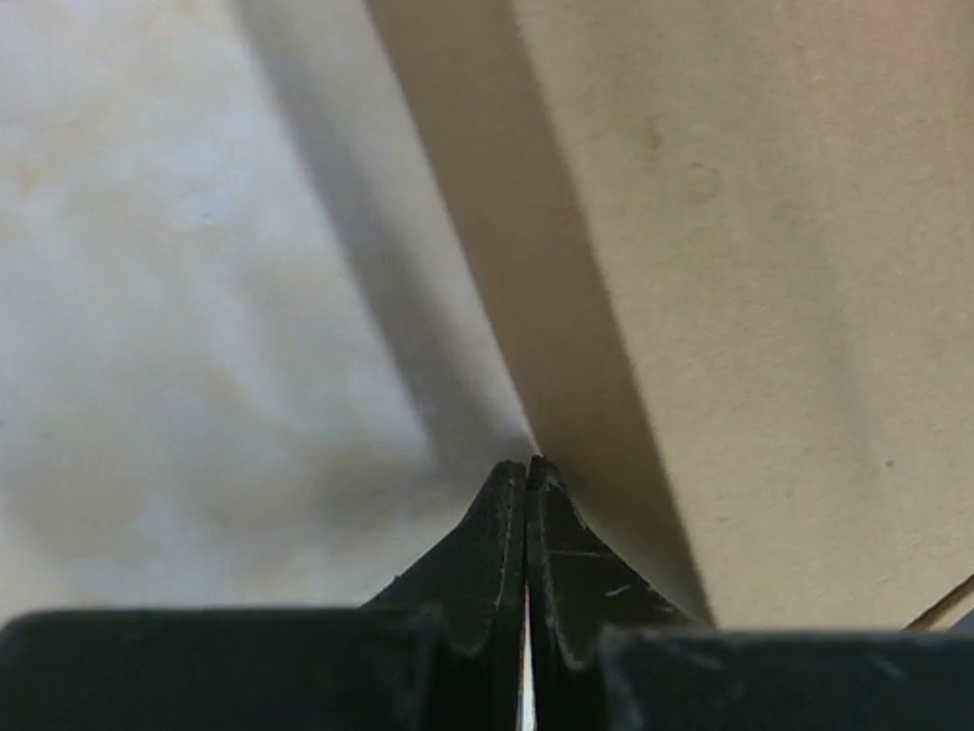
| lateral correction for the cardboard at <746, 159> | right |
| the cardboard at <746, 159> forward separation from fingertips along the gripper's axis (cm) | 0.7 |
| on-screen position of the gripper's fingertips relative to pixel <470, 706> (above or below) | above |
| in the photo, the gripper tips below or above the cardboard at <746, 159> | below |
